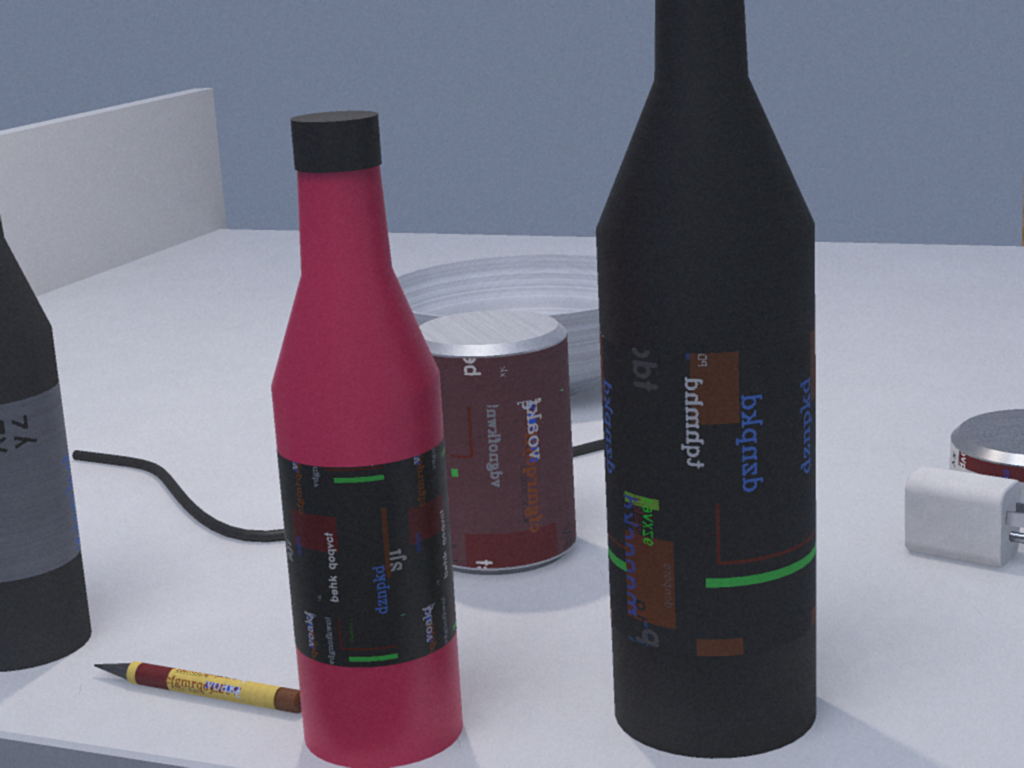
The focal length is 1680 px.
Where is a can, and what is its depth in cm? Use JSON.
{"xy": [505, 438], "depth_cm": 75.7}
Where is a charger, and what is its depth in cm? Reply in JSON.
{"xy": [963, 515], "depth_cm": 75.5}
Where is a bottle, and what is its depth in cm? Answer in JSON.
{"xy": [362, 473], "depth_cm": 57.7}
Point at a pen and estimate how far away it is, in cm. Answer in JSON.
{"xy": [207, 685], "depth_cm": 66.6}
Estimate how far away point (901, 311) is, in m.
1.220
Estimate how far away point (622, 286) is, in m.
0.570
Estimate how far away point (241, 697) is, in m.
0.659
